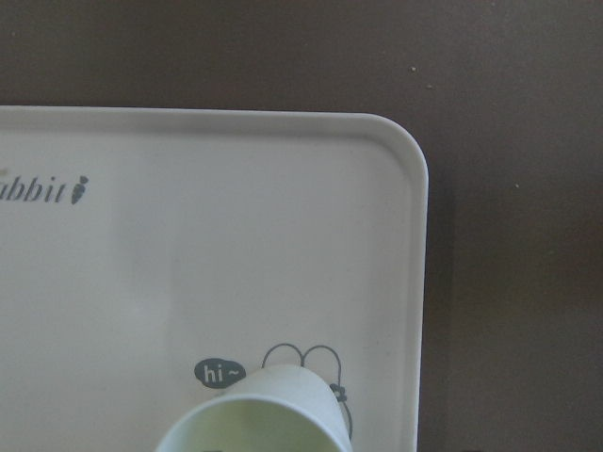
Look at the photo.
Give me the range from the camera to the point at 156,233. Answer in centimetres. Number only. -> 24.6
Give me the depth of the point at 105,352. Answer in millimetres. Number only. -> 244
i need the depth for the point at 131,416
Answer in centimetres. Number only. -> 24.0
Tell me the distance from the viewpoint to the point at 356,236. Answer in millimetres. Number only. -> 232
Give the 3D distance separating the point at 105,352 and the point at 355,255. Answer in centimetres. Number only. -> 15.0
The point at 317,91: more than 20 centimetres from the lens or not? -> Yep
